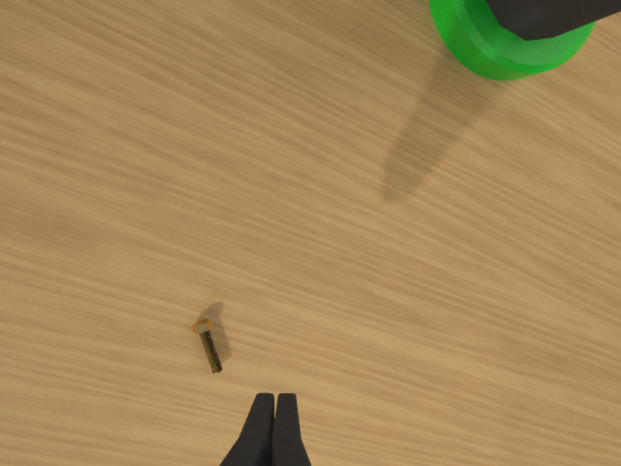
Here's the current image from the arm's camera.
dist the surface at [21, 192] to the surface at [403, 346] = 7.4 inches.
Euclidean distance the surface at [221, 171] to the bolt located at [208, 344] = 3.0 inches.
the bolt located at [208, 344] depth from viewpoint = 7.6 inches.
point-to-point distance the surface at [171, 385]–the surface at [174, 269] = 2.1 inches.
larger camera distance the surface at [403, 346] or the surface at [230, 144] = The surface at [403, 346].
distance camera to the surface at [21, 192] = 6.8 inches.
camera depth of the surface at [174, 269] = 7.5 inches.
